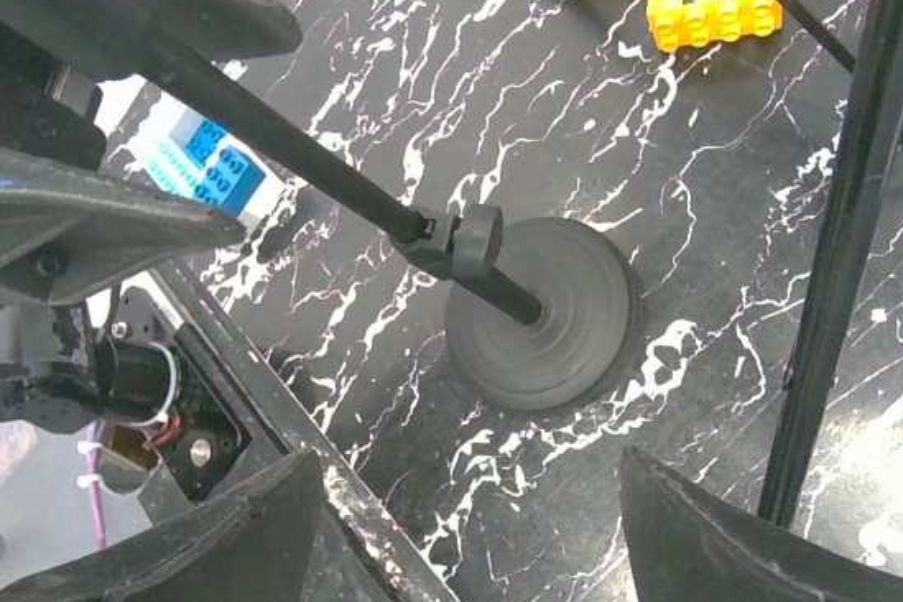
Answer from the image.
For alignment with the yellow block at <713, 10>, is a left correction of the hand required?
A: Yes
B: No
B
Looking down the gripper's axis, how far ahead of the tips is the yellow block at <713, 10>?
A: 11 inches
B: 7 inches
A
